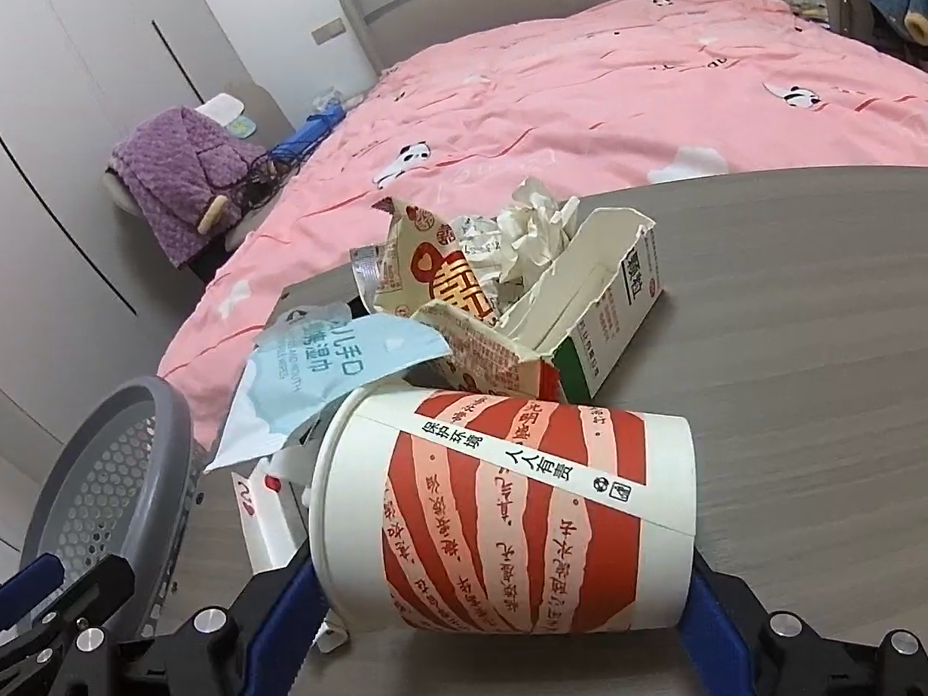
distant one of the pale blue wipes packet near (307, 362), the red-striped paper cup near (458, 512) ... pale blue wipes packet
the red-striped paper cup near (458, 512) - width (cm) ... 5.5
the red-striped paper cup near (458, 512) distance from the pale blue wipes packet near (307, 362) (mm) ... 69
